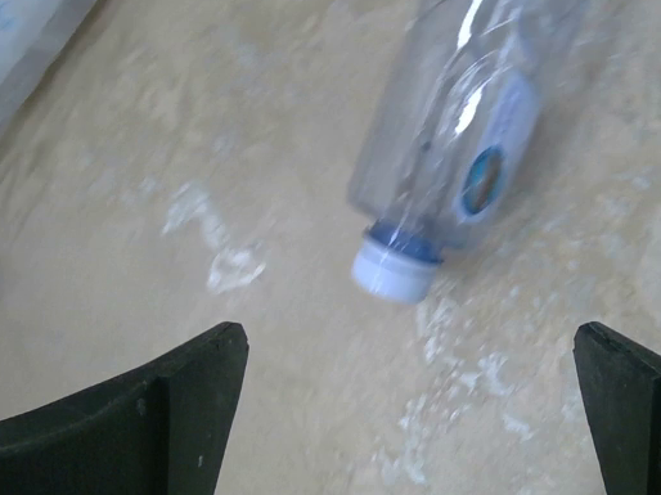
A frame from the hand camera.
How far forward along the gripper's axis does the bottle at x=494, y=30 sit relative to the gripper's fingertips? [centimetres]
13.7 cm
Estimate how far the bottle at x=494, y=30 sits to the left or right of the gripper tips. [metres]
right: 0.034 m
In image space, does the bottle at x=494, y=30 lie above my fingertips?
yes
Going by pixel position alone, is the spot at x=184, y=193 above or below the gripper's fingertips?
above
